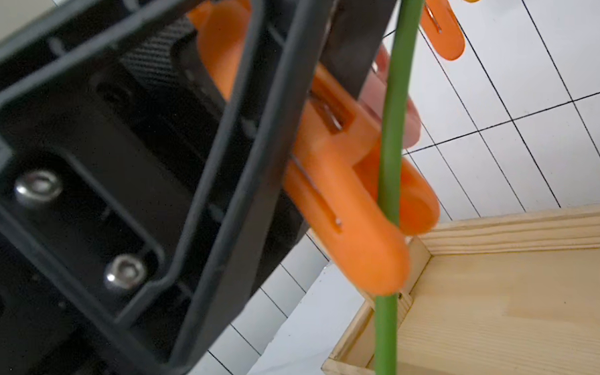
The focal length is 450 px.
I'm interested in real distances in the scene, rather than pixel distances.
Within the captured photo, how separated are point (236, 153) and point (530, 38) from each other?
1.517 ft

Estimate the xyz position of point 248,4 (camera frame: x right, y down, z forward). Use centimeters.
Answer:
(-0.8, -3.1, 8.3)

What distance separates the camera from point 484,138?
0.561m

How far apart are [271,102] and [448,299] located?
0.543m

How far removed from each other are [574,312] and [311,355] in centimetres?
41.8

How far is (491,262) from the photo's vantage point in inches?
21.66

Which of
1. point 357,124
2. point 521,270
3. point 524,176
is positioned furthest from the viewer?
point 524,176

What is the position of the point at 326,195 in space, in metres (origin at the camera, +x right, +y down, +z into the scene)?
(0.005, 0.001, 0.084)

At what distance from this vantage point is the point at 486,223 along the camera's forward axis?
541 mm

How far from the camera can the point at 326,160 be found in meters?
0.083

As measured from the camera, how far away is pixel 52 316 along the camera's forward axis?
0.102 metres

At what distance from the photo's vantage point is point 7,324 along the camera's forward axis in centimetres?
9.7

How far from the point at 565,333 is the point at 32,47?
45.7cm

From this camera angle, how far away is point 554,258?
47.4 cm

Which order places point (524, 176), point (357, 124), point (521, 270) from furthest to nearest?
1. point (524, 176)
2. point (521, 270)
3. point (357, 124)

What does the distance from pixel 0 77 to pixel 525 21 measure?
467 millimetres

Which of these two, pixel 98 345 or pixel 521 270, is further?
pixel 521 270

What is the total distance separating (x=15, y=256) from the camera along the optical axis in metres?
0.102

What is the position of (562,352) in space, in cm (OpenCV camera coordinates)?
(24.5, 14.4, 38.4)

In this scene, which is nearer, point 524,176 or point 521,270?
point 521,270

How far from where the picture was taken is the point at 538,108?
18.92 inches

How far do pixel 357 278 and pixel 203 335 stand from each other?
0.032 metres
